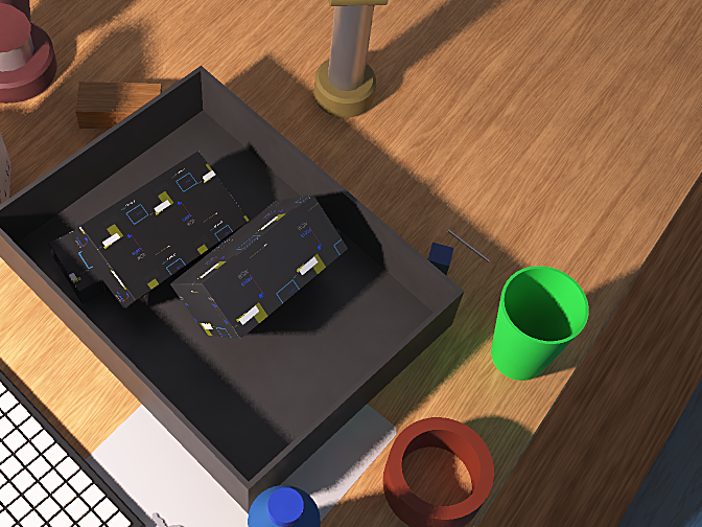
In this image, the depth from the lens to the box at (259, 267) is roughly 1.1 metres.
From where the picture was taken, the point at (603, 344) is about 2.1 metres away.
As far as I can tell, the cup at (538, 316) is 1.1 metres from the camera.
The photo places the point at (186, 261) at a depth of 1.1 metres.
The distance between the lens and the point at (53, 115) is 1.3 metres.
